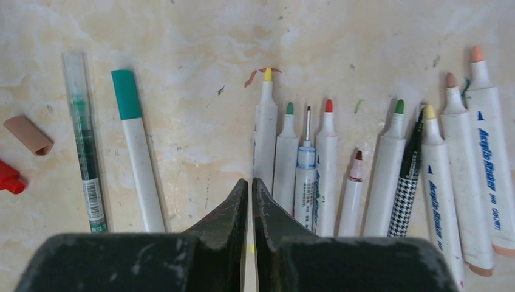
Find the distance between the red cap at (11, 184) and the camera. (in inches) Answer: Approx. 7.5 in
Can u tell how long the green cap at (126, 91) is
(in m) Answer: Approx. 0.030 m
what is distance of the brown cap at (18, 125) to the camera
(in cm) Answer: Approx. 18.0 cm
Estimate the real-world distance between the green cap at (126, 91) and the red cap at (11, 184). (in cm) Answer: Approx. 11.8 cm
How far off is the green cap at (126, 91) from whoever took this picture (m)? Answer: Approx. 0.162 m
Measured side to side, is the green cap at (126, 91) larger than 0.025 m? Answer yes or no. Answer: No
